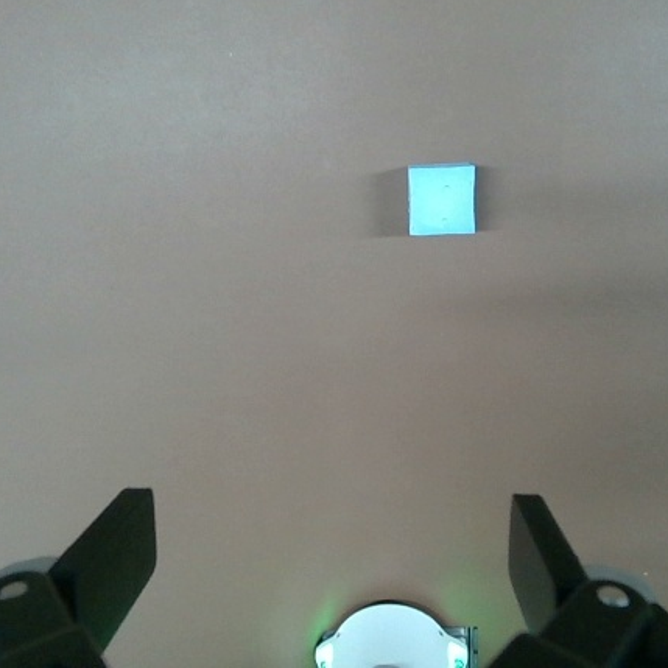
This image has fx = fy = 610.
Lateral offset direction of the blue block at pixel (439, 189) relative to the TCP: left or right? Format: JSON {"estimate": "right"}
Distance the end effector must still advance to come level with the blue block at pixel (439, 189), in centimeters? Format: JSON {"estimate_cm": 39.2}
